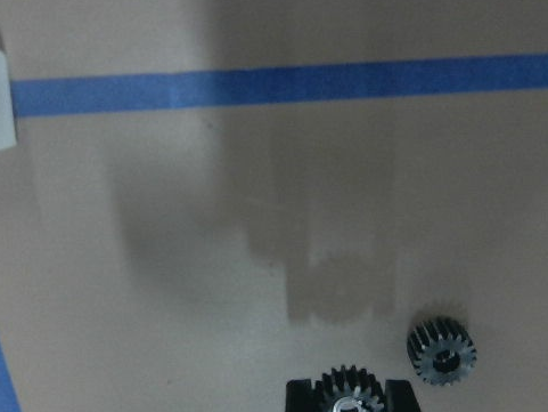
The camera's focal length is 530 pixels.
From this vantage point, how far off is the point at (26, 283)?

I'd say 7.5 in.

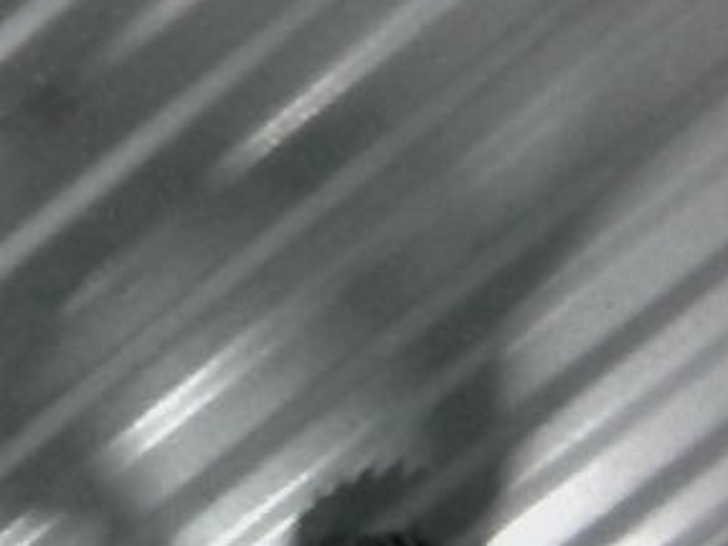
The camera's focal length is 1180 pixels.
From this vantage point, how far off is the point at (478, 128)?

I'd say 6.1 in.

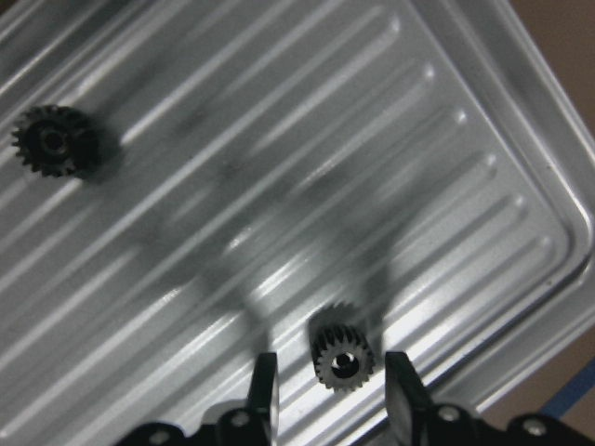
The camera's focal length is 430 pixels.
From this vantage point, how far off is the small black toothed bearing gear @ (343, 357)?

I'd say 6.3 in.

